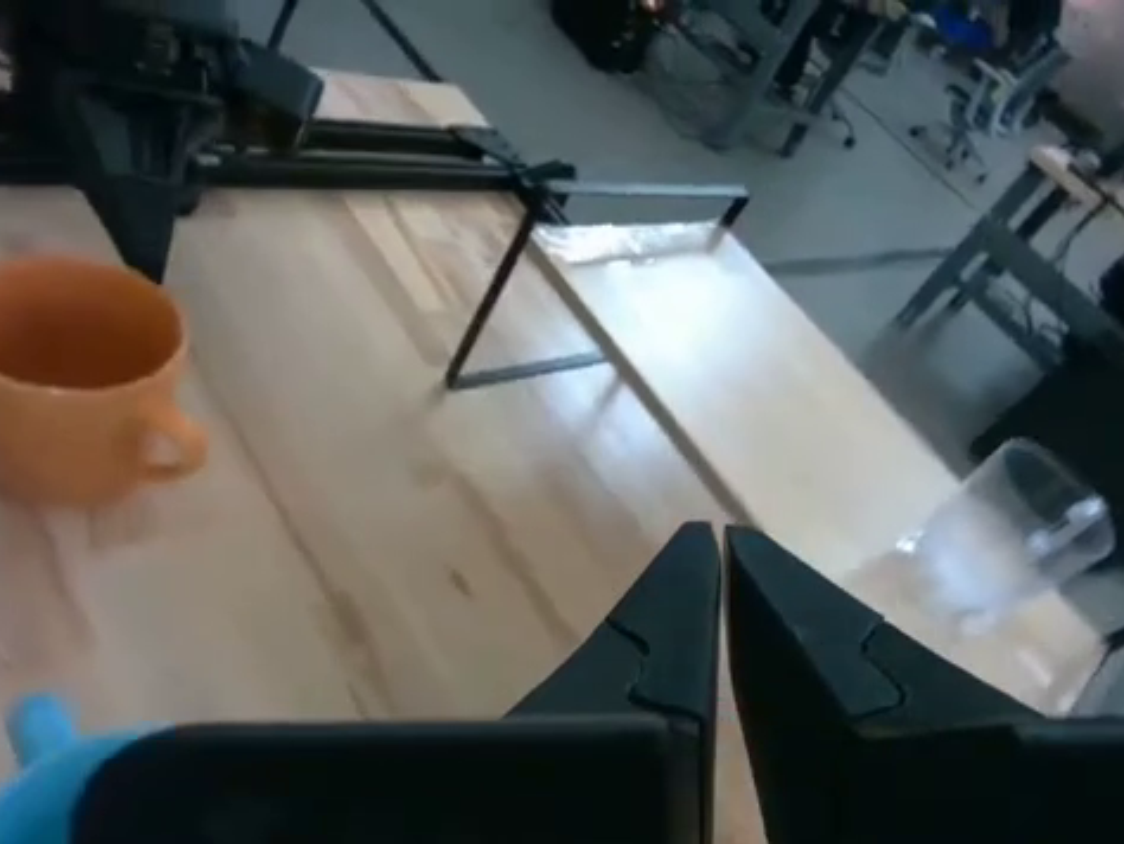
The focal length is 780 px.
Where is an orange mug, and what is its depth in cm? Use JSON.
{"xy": [60, 328], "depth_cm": 36.4}
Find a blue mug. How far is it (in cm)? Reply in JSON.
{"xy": [22, 819], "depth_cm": 23.7}
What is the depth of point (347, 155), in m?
0.654
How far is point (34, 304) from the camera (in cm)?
35.2
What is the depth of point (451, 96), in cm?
84.1
